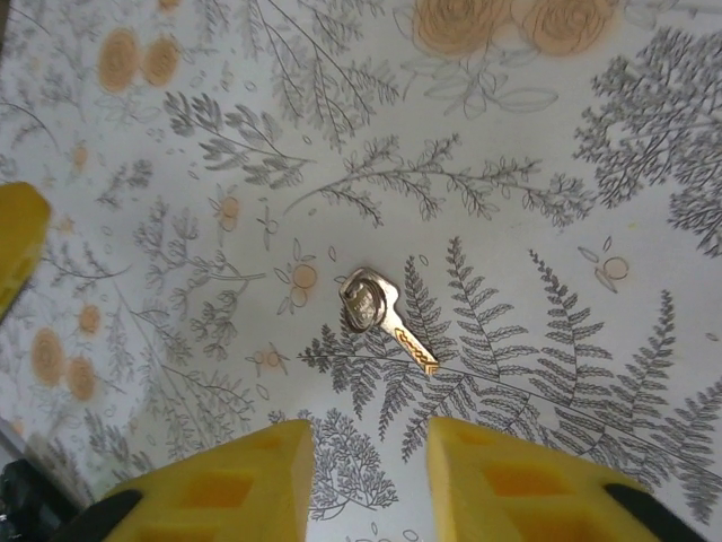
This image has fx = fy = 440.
Quick one: depth of the point at <346, 136>?
(A) 2 inches (B) 4 inches (C) 1 inch (D) 8 inches
Answer: D
Estimate the distance from the camera to the point at <352, 505>.
(A) 4 inches (B) 13 inches (C) 23 inches (D) 8 inches
Answer: D
From the camera's point of view, which is nearer: the point at <609, 347> or the point at <377, 120>?
(A) the point at <609, 347> (B) the point at <377, 120>
Answer: A
What is the depth value of the point at <543, 398>?
(A) 3 inches (B) 6 inches
Answer: B
In this picture, how far from the camera is the point at <524, 296>?
(A) 3 inches (B) 6 inches
Answer: B
For this image, determine the depth of the point at <675, 409>.
(A) 10 inches (B) 5 inches
Answer: B
How far from the point at <524, 296> is the point at <352, 505>?
(A) 7 inches (B) 18 inches (C) 5 inches (D) 12 inches
Answer: C
